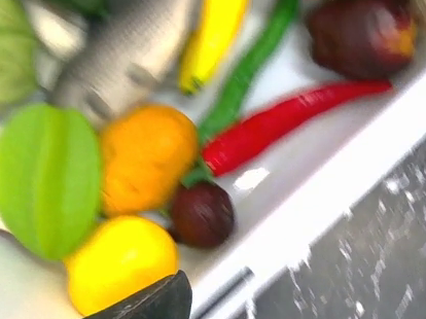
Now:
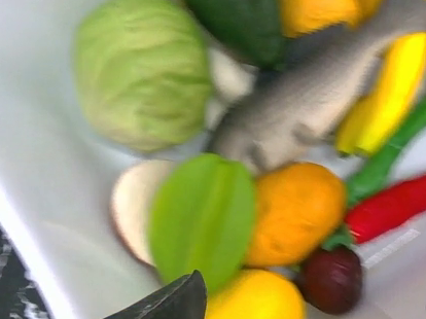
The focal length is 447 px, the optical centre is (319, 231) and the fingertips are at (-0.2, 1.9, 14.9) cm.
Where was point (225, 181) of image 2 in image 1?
[58, 127]
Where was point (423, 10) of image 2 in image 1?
out of view
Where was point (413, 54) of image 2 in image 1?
out of view
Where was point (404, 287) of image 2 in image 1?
[271, 210]
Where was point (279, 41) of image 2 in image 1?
out of view
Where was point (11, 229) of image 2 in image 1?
out of view
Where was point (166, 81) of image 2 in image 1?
out of view
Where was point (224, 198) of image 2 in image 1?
[60, 144]
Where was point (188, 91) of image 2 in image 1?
[4, 42]
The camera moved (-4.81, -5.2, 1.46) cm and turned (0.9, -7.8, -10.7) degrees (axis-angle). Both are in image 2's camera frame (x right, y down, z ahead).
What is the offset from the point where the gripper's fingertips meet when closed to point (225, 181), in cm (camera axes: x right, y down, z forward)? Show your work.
In image 1: (58, 127)
Lens distortion: small
Corrected for the turn = (58, 127) rotated by (-0.9, 7.8, 10.7) degrees = (156, 103)
Disparity in y = 103 − 181 = -78 px
Pixels from centre = 103 − 231 = -128 px
Depth = (focal length × move down − pixels from centre × move ahead) / disparity = (447 × (-5.2) − (-128) × 1.46) / (-78) = (-2324.4 − (-186.88)) / (-78) = -2137.52 / (-78) = 27.4 cm
Right of the camera = (x − centre x) × depth / focal length = (225 − 319) × 27.4 / 447 = -5.8 cm
Down from the camera = (y − centre y) × depth / focal length = (181 − 231) × 27.4 / 447 = -3.1 cm
From the fingertips = (right, down, depth) − fingertips = (-5.8, -3.1, 27.4) − (-0.2, 1.9, 14.9) = (-5.6, -5.0, 12.5) cm
Would closing now pinch that exact spot? no
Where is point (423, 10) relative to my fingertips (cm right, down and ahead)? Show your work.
In image 1: out of view, so can't triangulate
Depth by eye ≈ 28.2 cm
Right of the camera ≈ 6.6 cm
Down from the camera ≈ -14.1 cm
From the fingertips = (right, down, depth) − fingertips = (6.6, -14.1, 28.2) − (-0.2, 1.9, 14.9) = (6.8, -16.0, 13.3) cm
Would closing now pinch that exact spot? no
